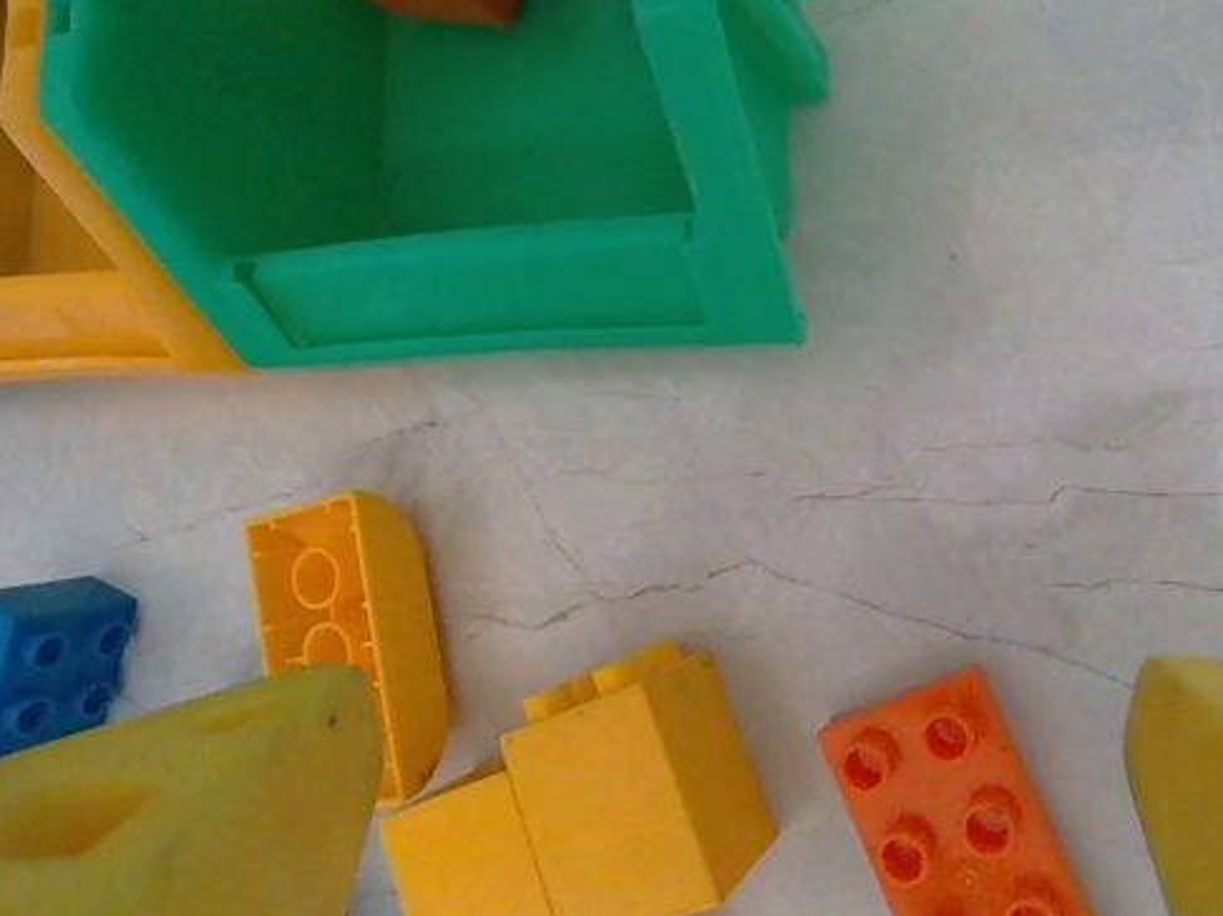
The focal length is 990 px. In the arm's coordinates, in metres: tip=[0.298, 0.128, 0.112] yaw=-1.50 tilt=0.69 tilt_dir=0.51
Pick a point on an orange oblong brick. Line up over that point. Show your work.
Orange oblong brick: at (965, 851)
Spot straight below the gripper: (925, 599)
Offset right in the image ≈ 0.007 m
Offset up in the image ≈ -0.043 m
Image right, in the arm's axes = (cos(yaw), sin(yaw)) = (cos(-1.50), sin(-1.50)) = (0.071, -0.997)
Image up, in the arm's axes = (-sin(yaw), cos(yaw)) = (0.997, 0.071)
Move = offset right × image right + offset up × image up = 0.007 × (0.071, -0.997) + (-0.043) × (0.997, 0.071) = (-0.042, -0.010) m
Target = tip + move = (0.298, 0.128) + (-0.042, -0.010) = (0.256, 0.118) m
Distance to move = √((-0.042)² + (-0.010)²) = 0.043 m
Lined up already (within 0.02 m)? 0.043 ≥ 0.02, so no
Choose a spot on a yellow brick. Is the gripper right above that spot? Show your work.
Yellow brick: at (640, 801)
Spot straight below the gripper: (925, 599)
Offset right in the image ≈ -0.044 m
Offset up in the image ≈ -0.032 m
Image right, in the arm's axes = (cos(yaw), sin(yaw)) = (cos(-1.50), sin(-1.50)) = (0.071, -0.997)
Image up, in the arm's axes = (-sin(yaw), cos(yaw)) = (0.997, 0.071)
Move = offset right × image right + offset up × image up = -0.044 × (0.071, -0.997) + (-0.032) × (0.997, 0.071) = (-0.035, 0.042) m
Target = tip + move = (0.298, 0.128) + (-0.035, 0.042) = (0.263, 0.170) m
Distance to move = √((-0.035)² + 0.042²) = 0.055 m
Lined up (within 0.02 m)? 0.055 ≥ 0.02, so no
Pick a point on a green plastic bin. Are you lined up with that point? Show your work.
Green plastic bin: at (361, 184)
Spot straight below the gripper: (925, 599)
Offset right in the image ≈ -0.120 m
Offset up in the image ≈ 0.091 m
Image right, in the arm's axes = (cos(yaw), sin(yaw)) = (cos(-1.50), sin(-1.50)) = (0.071, -0.997)
Image up, in the arm's axes = (-sin(yaw), cos(yaw)) = (0.997, 0.071)
Move = offset right × image right + offset up × image up = -0.120 × (0.071, -0.997) + 0.091 × (0.997, 0.071) = (0.082, 0.126) m
Target = tip + move = (0.298, 0.128) + (0.082, 0.126) = (0.380, 0.254) m
Distance to move = √(0.082² + 0.126²) = 0.150 m
Lined up (within 0.02 m)? 0.150 ≥ 0.02, so no
